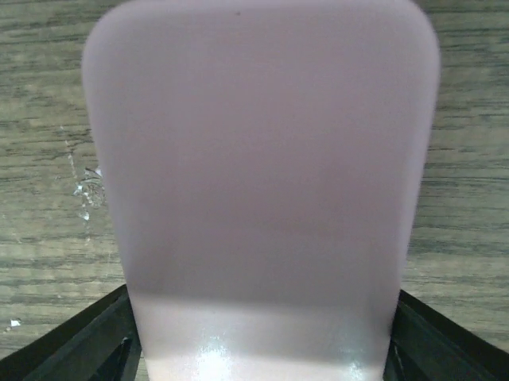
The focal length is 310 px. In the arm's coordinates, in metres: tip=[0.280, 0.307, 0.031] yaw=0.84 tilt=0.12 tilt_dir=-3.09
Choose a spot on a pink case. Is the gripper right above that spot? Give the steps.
Pink case: pixel (260, 126)
Spot straight below the gripper: (258, 302)
Offset right in the picture ≈ 0.001 m
Offset up in the picture ≈ 0.056 m
Picture right, in the arm's axes = (cos(yaw), sin(yaw)) = (cos(0.84), sin(0.84)) = (0.667, 0.745)
Picture up, in the arm's axes = (-sin(yaw), cos(yaw)) = (-0.745, 0.667)
Move = offset right × picture right + offset up × picture up = 0.001 × (0.667, 0.745) + 0.056 × (-0.745, 0.667) = (-0.041, 0.038) m
Goal = tip + move = (0.280, 0.307) + (-0.041, 0.038) = (0.239, 0.345) m
Distance to move = √((-0.041)² + 0.038²) = 0.056 m
Lined up (within 0.02 m)? 0.056 ≥ 0.02, so no
